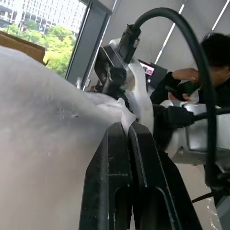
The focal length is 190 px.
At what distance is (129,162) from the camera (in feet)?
0.21

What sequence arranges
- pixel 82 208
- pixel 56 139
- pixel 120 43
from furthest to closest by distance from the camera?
pixel 120 43 > pixel 56 139 > pixel 82 208

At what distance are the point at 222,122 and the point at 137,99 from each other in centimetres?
10.7

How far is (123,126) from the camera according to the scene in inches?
3.54

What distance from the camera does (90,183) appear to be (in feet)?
0.20

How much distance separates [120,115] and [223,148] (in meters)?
0.12

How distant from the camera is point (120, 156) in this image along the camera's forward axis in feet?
0.22

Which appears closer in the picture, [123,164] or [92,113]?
[123,164]

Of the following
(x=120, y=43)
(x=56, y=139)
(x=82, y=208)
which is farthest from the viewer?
(x=120, y=43)

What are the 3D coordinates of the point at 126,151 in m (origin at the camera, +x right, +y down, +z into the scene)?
(0.004, 0.013, 0.069)

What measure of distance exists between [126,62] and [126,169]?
0.10 meters

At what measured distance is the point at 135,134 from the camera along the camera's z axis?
7.7 centimetres

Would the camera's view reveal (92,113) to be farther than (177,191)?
Yes

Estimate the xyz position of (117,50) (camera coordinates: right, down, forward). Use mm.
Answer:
(2, -52, 152)

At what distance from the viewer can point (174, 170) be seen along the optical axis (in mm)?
64

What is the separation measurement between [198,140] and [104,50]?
123 mm

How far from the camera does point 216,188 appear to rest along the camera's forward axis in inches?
7.54

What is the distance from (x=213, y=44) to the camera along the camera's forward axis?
912mm

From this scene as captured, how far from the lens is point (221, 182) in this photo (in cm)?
19.0

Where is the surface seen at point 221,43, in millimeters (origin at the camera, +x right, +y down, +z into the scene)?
(499, -338, 904)

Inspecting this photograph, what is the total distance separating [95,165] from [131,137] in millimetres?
19
